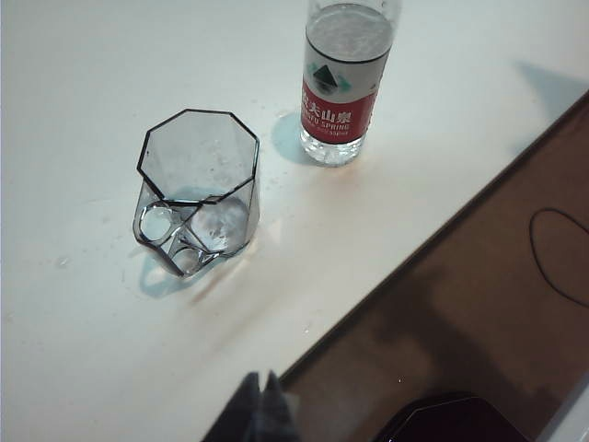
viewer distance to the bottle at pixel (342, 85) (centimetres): 32.1
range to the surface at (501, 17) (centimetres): 53.0
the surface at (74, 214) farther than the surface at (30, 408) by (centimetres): 7.4
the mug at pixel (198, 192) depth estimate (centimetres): 38.0
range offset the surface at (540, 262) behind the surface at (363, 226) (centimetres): 76.4
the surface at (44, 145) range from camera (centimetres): 40.4
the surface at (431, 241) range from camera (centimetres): 38.9
